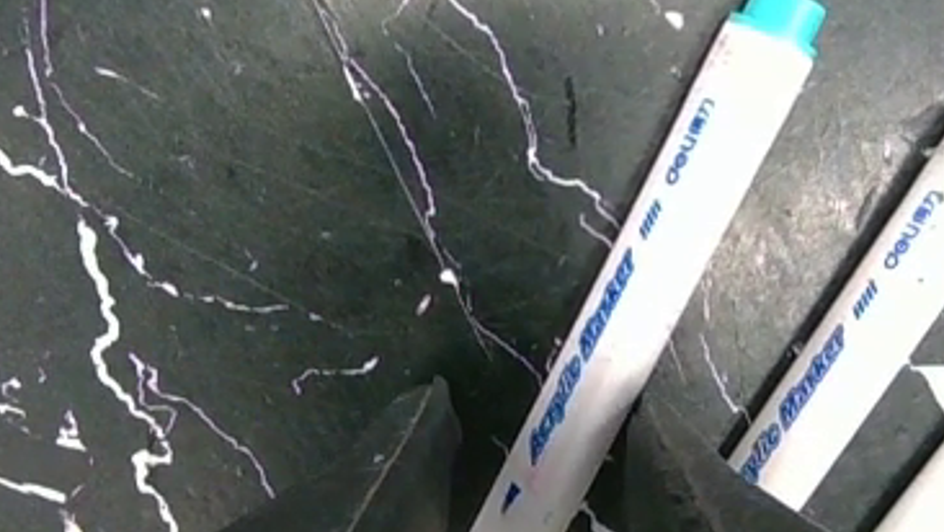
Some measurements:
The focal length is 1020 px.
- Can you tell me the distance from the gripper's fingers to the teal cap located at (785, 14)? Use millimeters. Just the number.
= 66
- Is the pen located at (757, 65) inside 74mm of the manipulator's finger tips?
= yes
